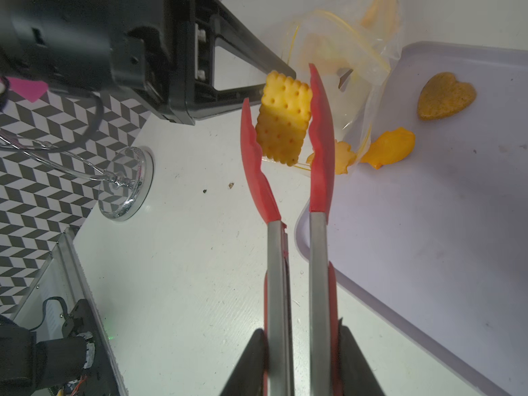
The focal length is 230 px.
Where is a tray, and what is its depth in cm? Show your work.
Location: (461, 232)
Endpoints: (461, 45), (461, 376)
Size in pixels = 376 - 45 = 331 px
Actual size ≈ 30.6 cm
Distance = focal length * actual size / size in pixels = 230 * 30.6 / 331 = 21.3 cm
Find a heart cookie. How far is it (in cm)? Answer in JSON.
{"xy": [447, 95], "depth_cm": 23.4}
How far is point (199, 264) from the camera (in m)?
0.331
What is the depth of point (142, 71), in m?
0.118
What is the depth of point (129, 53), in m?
0.117
